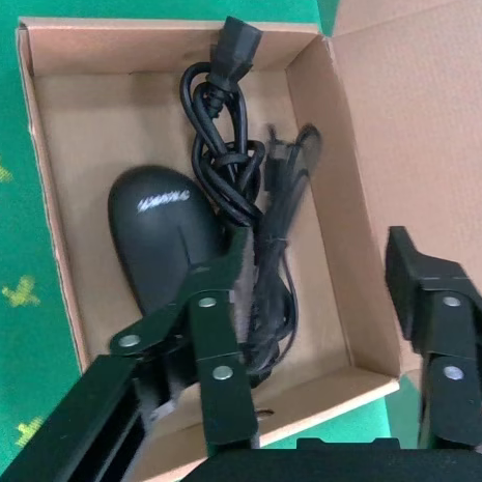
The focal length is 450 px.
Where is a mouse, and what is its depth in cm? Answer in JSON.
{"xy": [159, 229], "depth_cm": 26.4}
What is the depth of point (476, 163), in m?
0.289
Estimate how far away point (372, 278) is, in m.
0.320
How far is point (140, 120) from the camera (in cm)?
30.0
